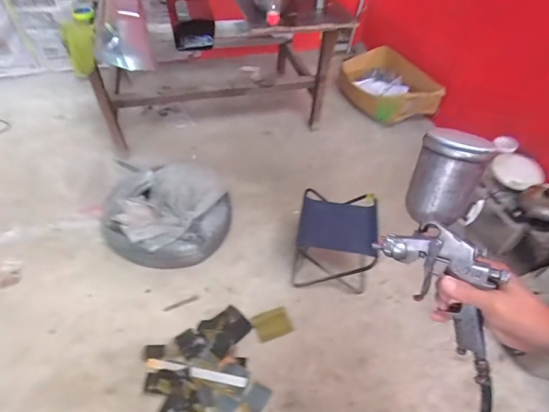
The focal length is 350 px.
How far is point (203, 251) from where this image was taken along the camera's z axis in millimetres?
1504

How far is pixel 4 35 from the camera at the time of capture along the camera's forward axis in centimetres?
219.2

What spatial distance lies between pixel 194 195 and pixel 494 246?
4.669 ft

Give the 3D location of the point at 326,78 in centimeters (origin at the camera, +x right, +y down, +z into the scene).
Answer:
(31.8, -78.2, 217.4)

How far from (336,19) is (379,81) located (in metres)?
0.957

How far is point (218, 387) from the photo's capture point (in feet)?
3.996

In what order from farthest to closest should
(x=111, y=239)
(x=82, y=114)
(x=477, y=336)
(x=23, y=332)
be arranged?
(x=82, y=114) → (x=111, y=239) → (x=23, y=332) → (x=477, y=336)

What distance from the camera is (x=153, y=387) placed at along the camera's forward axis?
1227 mm

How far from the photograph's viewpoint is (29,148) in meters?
2.016

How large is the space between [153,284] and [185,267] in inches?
5.74

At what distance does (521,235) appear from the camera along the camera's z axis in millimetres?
1591

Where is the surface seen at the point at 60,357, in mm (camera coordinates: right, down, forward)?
(-758, 536, 1258)

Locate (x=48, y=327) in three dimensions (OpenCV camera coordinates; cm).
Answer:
(-85.1, 45.8, 133.7)

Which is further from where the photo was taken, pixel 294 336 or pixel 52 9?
pixel 52 9

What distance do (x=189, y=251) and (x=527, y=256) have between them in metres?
1.486

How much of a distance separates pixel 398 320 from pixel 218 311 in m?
0.733

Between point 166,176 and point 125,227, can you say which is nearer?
point 125,227

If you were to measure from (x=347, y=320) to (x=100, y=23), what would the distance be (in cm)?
155.3

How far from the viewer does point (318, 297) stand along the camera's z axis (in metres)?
1.526

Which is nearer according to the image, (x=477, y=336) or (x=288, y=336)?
(x=477, y=336)

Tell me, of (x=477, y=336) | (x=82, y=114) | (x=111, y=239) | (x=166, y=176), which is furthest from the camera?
(x=82, y=114)

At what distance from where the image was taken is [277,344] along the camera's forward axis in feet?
4.443

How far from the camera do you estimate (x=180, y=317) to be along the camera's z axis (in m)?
1.384
